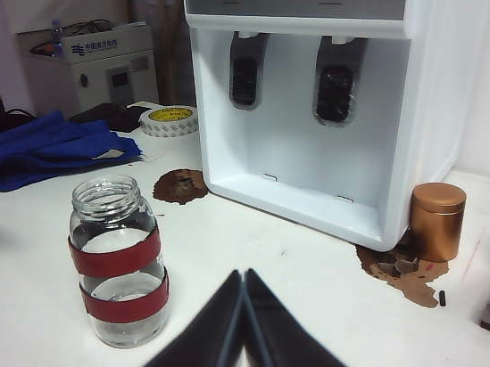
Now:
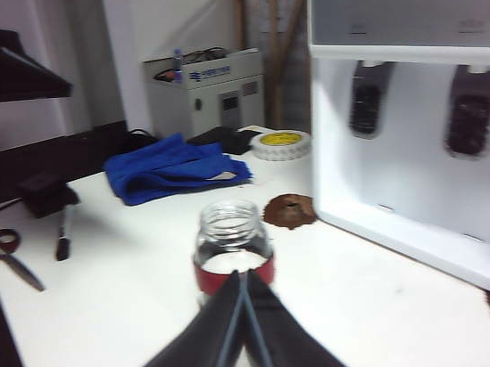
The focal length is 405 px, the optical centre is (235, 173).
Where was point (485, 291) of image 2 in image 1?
[356, 245]
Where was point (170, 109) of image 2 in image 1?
[51, 86]
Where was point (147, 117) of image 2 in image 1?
[26, 95]
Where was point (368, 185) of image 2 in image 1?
[253, 156]
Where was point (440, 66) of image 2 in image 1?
[307, 37]
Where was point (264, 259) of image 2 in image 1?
[146, 233]
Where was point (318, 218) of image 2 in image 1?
[209, 191]
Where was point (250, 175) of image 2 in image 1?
[140, 153]
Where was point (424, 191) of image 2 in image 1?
[301, 157]
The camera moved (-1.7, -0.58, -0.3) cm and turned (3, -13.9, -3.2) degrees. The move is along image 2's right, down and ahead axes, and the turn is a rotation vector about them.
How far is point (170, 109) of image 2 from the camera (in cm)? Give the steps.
Match in image 1: (51, 86)
Lens distortion: small
With the camera's turn undone = (51, 86) rotated by (-3, 13.9, 3.2) degrees = (165, 107)
Disparity in x = 165 - 170 = -5 px, too small to triangulate
Depth ≈ 206.5 cm
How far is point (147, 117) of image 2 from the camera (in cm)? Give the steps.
Match in image 1: (26, 95)
Lens distortion: small
With the camera's turn undone = (26, 95) rotated by (-3, 13.9, 3.2) degrees = (143, 115)
Disparity in x = 143 - 147 = -4 px, too small to triangulate
Depth ≈ 231.6 cm
